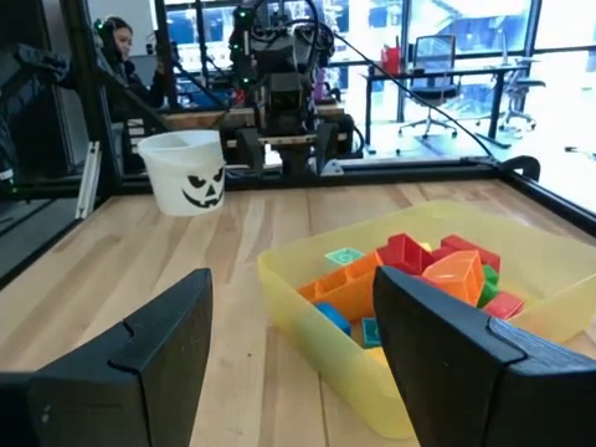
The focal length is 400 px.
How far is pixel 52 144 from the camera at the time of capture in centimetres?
321.4

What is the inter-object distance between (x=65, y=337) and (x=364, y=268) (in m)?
0.294

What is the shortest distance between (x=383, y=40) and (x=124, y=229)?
4032mm

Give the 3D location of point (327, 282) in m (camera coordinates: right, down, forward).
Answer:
(0.027, 0.055, 0.386)

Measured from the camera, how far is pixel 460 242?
17.85 inches

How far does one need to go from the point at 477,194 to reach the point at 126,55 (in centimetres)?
236.9

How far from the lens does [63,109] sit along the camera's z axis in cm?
315.0

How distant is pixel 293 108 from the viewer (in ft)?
1.849

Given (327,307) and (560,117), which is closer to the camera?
(327,307)

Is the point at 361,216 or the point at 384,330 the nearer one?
the point at 384,330

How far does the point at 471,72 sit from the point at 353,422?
15.295ft

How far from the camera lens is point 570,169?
12.159 ft

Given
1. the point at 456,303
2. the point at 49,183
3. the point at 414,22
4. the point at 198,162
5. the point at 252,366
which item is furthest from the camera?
the point at 414,22

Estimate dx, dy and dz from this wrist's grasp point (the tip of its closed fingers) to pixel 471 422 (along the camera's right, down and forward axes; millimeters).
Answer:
(27, 15, -41)

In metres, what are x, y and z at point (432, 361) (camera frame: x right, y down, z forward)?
(0.025, 0.026, 0.079)

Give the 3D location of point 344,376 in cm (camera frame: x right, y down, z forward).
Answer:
(3.2, 10.8, 28.8)

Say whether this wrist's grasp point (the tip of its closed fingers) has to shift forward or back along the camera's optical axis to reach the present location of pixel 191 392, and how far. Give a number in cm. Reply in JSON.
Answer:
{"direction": "back", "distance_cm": 2.6}

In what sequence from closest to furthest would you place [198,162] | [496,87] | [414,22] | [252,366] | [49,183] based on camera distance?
[252,366]
[198,162]
[49,183]
[414,22]
[496,87]

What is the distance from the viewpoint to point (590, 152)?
4.083 meters

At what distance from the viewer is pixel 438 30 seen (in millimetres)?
4134

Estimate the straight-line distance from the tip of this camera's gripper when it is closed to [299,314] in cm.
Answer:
22.1

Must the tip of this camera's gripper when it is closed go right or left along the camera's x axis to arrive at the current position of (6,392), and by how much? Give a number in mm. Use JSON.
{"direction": "left", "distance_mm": 25}

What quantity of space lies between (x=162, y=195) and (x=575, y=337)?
1.815ft

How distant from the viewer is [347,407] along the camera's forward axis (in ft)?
0.977

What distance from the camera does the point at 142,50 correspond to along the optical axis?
9.198 feet

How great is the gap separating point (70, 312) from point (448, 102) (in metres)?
4.692
